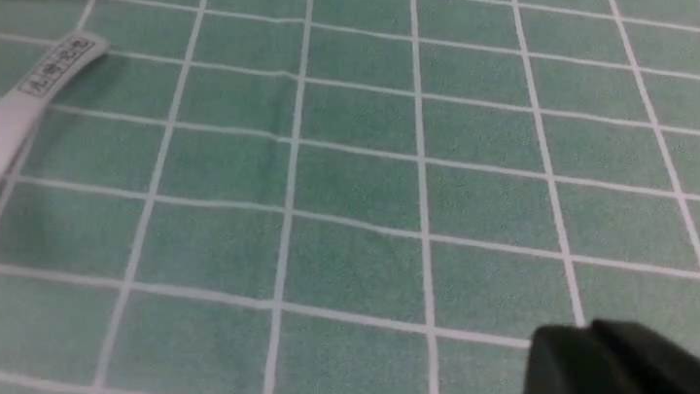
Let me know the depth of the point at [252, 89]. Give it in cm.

Maybe 35.1 cm.

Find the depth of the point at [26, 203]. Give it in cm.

That's 28.9 cm.

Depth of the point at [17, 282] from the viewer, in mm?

The depth is 266 mm.

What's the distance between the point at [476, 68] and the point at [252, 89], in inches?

Just about 3.9 in.

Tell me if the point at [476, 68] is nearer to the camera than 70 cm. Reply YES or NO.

YES

